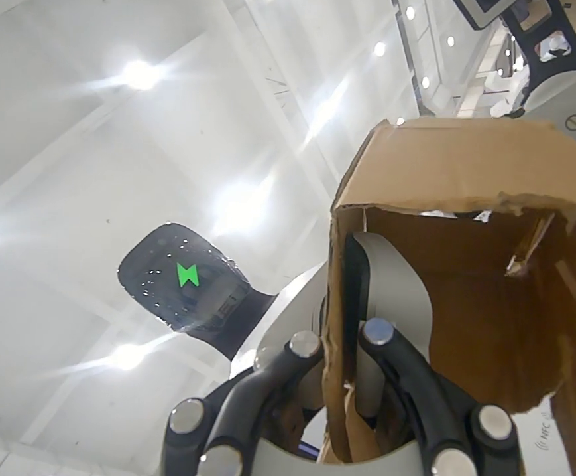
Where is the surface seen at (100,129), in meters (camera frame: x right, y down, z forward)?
(-1.885, -1.123, 3.513)

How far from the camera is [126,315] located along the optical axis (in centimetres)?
388.2

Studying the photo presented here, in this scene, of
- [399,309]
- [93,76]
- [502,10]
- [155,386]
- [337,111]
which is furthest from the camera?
[337,111]

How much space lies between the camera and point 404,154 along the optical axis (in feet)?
0.336

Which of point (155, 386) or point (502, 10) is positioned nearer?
point (502, 10)

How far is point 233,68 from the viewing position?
13.075 ft

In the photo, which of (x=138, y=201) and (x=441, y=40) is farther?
(x=441, y=40)

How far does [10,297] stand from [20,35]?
2481 millimetres

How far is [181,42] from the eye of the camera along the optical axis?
372.9cm

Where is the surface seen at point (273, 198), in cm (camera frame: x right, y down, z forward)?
(-11.3, -56.5, 446.9)

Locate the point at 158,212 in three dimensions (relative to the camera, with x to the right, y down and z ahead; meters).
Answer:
(-1.435, -0.303, 3.888)

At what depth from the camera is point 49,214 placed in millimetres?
3424

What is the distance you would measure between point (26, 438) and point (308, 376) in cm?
502.5

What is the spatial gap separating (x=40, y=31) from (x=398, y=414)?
434.3 centimetres

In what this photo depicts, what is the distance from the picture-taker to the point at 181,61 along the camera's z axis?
372.6 cm

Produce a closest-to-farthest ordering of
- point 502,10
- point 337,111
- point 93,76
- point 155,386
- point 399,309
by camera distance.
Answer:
1. point 399,309
2. point 502,10
3. point 93,76
4. point 155,386
5. point 337,111

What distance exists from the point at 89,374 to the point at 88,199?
6.463 ft

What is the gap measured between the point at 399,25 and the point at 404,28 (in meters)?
0.103

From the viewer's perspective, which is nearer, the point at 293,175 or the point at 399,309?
the point at 399,309

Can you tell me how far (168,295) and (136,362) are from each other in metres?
4.014

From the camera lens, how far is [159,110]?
3723 mm

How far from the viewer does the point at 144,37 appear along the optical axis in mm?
3554

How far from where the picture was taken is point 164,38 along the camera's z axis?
3.642 m
